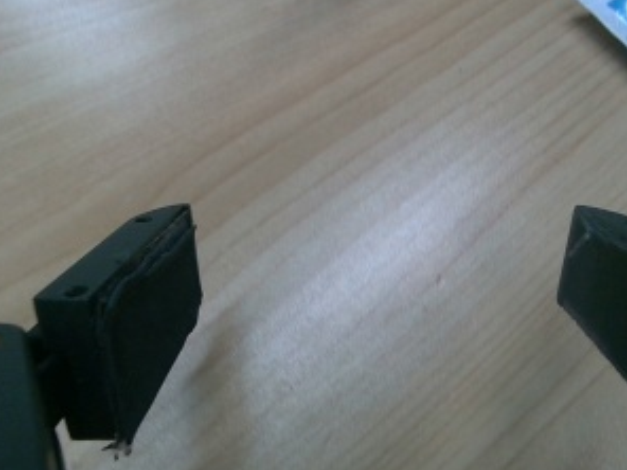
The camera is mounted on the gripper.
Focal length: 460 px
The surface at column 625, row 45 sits 159 millimetres from the camera.
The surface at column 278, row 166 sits 146 millimetres from the camera.
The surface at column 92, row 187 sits 143 millimetres from the camera.
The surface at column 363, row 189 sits 142 millimetres from the camera.
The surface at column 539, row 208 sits 138 millimetres from the camera.
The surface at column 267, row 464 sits 107 millimetres from the camera.
